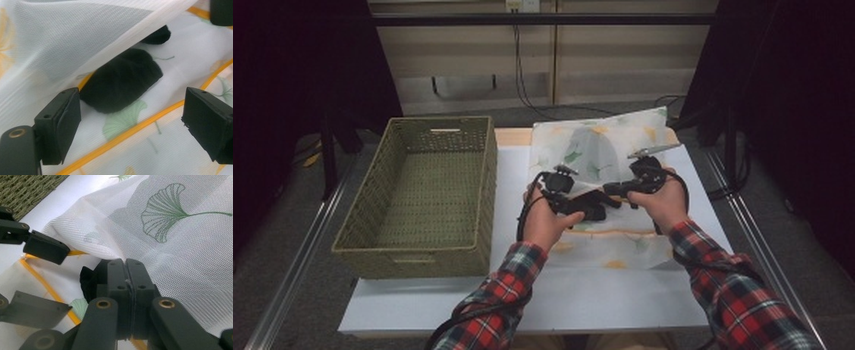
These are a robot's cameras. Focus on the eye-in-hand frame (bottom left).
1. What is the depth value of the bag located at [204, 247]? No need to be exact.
218 mm
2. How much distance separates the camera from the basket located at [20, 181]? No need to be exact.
284 mm
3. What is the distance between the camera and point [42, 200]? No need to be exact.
325 mm
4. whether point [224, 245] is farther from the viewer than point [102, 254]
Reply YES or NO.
YES
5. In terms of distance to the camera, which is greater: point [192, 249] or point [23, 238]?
point [192, 249]
